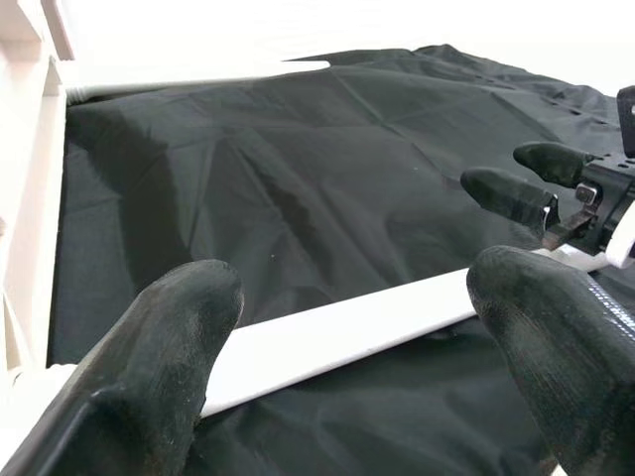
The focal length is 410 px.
Q1. How far is the spot at pixel (162, 288) to the spot at pixel (571, 426) in cm? Answer in JSON.
A1. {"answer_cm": 7.6}

Q2. nearer the camera? the spot at pixel (296, 297) or the spot at pixel (201, 386)
Answer in JSON.
A2. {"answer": "spot at pixel (201, 386)"}

Q3. What's the depth to the spot at pixel (605, 375) in cm? Answer in JSON.
A3. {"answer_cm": 6.0}

